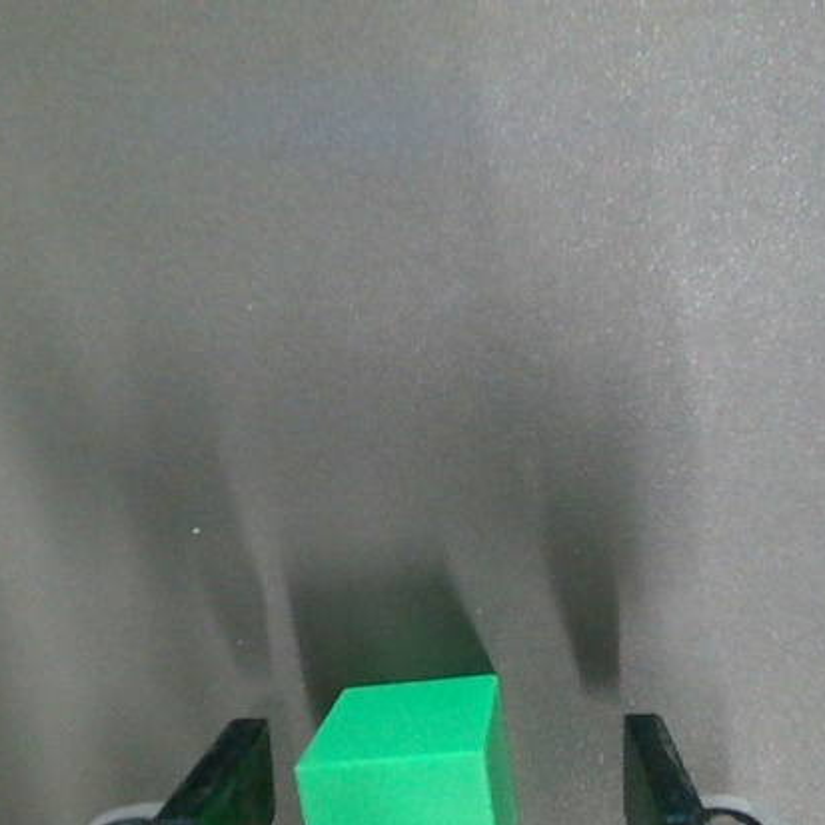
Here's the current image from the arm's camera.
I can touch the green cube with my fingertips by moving 0.6 cm left, 1.2 cm up and 2.5 cm back.
